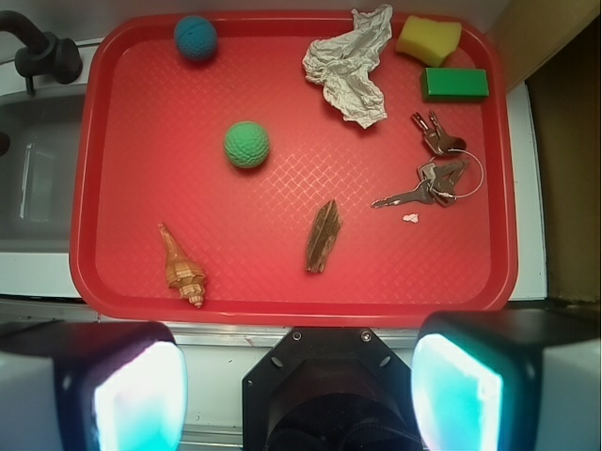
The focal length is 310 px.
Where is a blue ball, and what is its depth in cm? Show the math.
Location: (195, 38)
Edges: (174, 38), (217, 38)
Size in the image = 217 - 174 = 43 px
Real size: about 4.3 cm
Distance from the camera = focal length * real size / size in the image = 310 * 4.3 / 43 = 31.0 cm
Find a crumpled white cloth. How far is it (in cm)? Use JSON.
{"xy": [349, 67], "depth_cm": 29.4}
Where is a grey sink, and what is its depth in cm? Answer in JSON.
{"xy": [29, 187], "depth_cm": 32.6}
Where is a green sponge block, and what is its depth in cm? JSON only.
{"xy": [456, 85], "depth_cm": 30.3}
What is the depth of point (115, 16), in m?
0.309
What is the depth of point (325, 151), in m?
0.310
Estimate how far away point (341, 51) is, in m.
0.296
